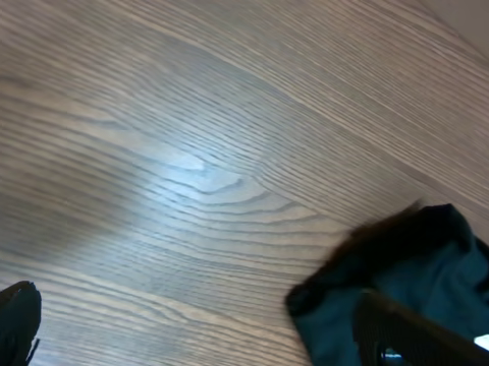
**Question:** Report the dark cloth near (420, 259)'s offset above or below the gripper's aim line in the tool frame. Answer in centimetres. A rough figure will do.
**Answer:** 14 centimetres down

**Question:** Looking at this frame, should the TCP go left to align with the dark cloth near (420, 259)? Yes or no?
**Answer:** No

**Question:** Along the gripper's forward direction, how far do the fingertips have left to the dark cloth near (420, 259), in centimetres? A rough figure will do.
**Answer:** 20 centimetres

